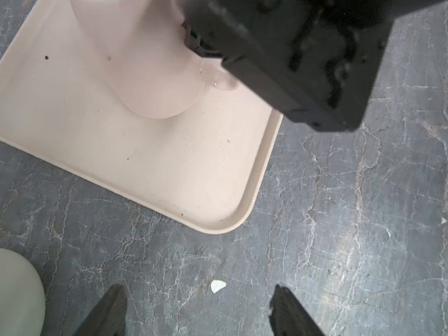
the tray @ column 103, row 160 lateral side	left
the tray @ column 103, row 160 camera range (m)	0.24
